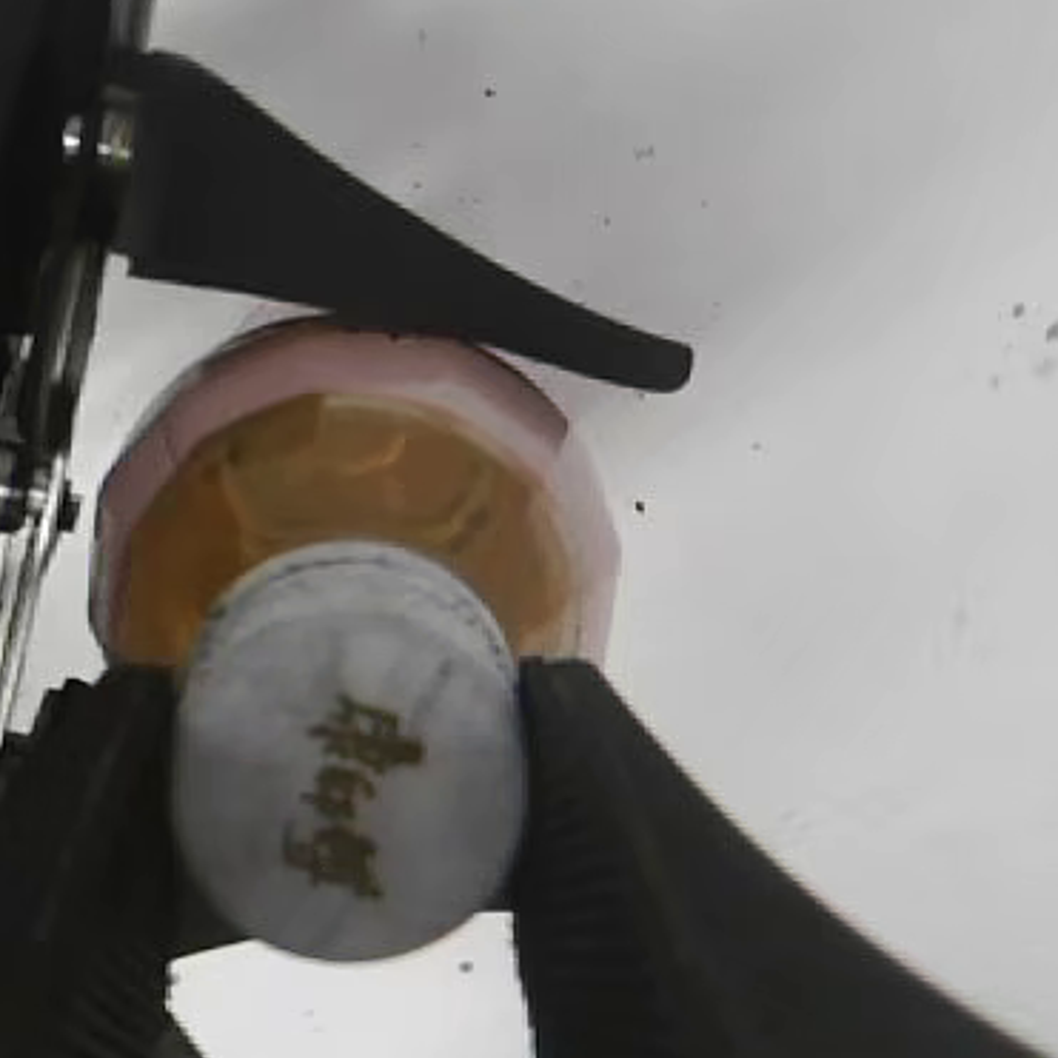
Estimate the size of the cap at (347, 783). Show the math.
Real size ≈ 3.1 cm
Endpoints: (347, 540), (347, 962)
Size in the image = 962 − 540 = 422 px
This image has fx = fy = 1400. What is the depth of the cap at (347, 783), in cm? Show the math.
Depth = focal length × real size ÷ size in the image = 1400 × 3.1 ÷ 422 = 10.3 cm
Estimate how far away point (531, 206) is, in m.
0.31
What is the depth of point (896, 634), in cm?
31.9
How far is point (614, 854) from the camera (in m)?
0.09
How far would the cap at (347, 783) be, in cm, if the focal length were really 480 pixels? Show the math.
Depth = focal length × real size ÷ size in the image = 480 × 3.1 ÷ 422 = 3.5 cm
